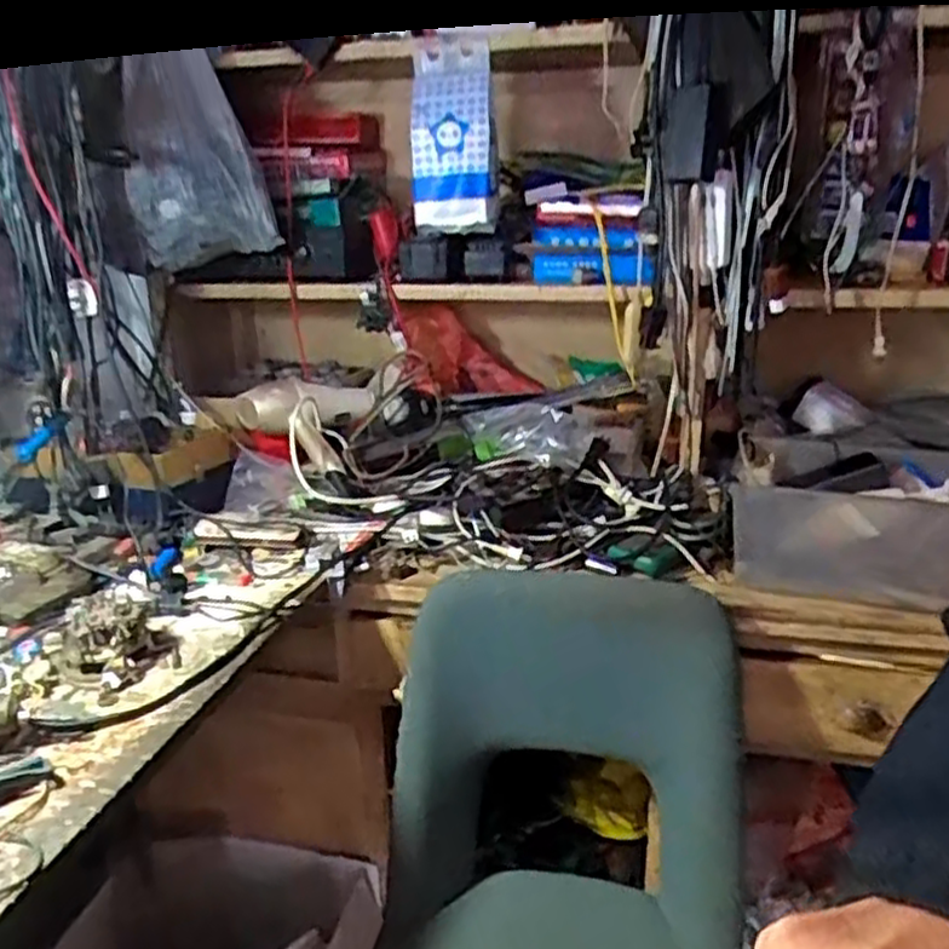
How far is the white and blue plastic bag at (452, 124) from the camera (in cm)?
125.3
